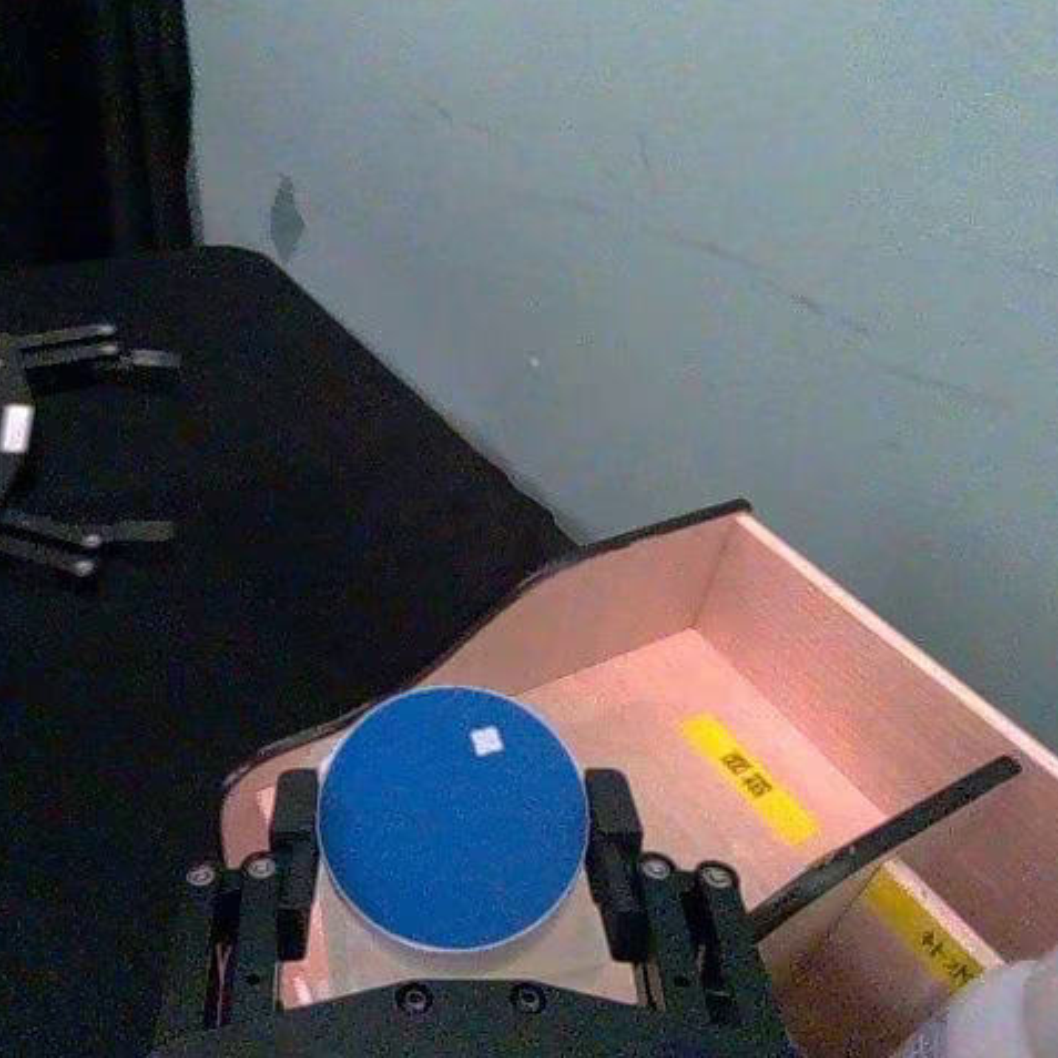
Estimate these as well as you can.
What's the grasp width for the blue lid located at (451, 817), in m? 0.047 metres.
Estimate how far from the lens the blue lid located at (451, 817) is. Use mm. 150 millimetres.
